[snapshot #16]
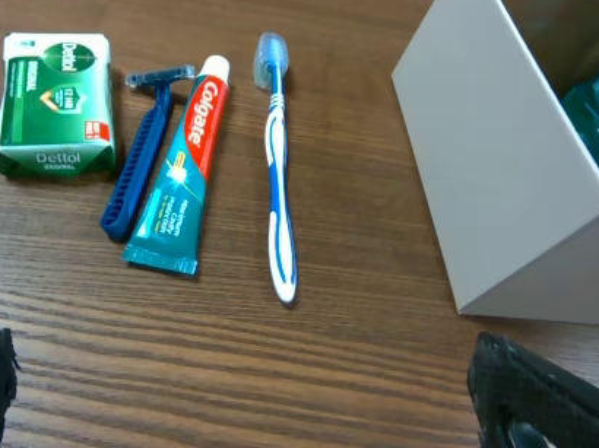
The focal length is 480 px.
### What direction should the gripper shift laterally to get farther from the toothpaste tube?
right

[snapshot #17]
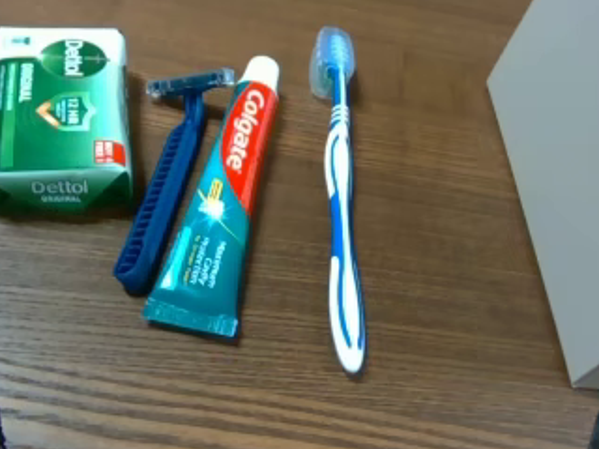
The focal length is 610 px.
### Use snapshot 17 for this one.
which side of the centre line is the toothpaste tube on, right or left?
left

